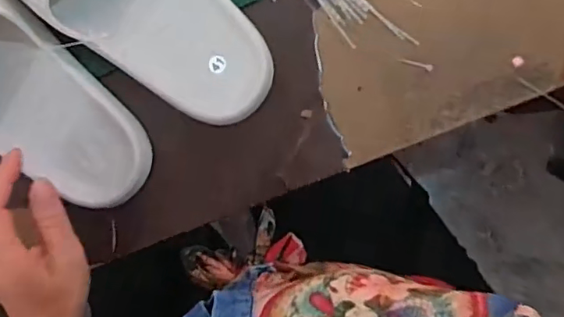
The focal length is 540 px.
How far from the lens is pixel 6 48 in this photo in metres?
0.388

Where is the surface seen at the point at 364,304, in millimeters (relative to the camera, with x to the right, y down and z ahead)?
(39, 71, 276)

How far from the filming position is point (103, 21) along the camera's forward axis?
374mm

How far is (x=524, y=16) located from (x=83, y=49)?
31.5 cm

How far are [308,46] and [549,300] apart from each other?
28.10 inches

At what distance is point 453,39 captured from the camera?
0.397 meters

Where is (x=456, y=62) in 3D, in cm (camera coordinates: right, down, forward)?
(11.9, -6.8, 39.9)

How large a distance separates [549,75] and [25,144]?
380mm

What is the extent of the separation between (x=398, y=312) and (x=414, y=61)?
0.645 ft

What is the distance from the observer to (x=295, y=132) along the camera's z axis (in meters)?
0.406

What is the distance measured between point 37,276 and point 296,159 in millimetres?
198

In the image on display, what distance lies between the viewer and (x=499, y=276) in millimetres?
936

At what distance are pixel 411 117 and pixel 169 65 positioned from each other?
0.178 m

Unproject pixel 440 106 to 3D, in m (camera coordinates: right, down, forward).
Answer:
(0.109, -0.037, 0.402)

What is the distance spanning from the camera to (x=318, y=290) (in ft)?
0.953

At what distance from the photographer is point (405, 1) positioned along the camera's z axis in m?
0.393

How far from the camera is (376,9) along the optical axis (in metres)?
0.395

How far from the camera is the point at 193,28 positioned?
1.268ft
